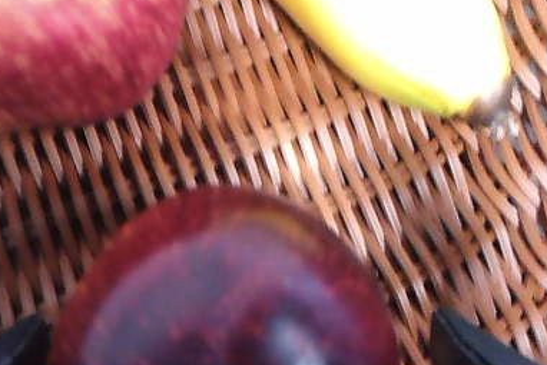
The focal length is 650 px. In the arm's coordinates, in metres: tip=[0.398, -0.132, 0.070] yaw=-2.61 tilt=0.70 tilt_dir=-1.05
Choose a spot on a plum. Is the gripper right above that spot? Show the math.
Plum: pixel (224, 352)
Spot straight below the gripper: (246, 330)
Offset right in the picture ≈ -0.004 m
Offset up in the picture ≈ -0.006 m
Picture right, in the arm's axes = (cos(yaw), sin(yaw)) = (cos(-2.61), sin(-2.61)) = (-0.862, -0.507)
Picture up, in the arm's axes = (-sin(yaw), cos(yaw)) = (0.507, -0.862)
Move = offset right × picture right + offset up × picture up = -0.004 × (-0.862, -0.507) + (-0.006) × (0.507, -0.862) = (0.000, 0.007) m
Goal = tip + move = (0.398, -0.132) + (0.000, 0.007) = (0.398, -0.125) m
Length of the move = √(0.000² + 0.007²) = 0.007 m
Lined up (within 0.02 m)? 0.007 < 0.02, so yes
